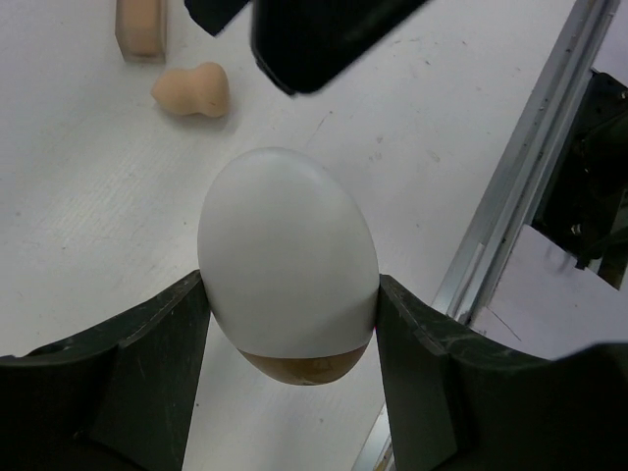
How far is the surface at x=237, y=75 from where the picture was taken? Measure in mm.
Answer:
The depth is 320 millimeters.
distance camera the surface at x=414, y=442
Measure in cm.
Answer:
It's roughly 9.2 centimeters from the lens.
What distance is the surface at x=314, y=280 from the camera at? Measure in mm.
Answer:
Maybe 120 millimeters.
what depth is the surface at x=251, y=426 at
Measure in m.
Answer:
Roughly 0.264 meters from the viewpoint.
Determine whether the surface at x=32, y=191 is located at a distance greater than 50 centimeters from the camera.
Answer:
no
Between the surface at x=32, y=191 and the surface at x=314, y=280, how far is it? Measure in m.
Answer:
Straight line: 0.247 meters.
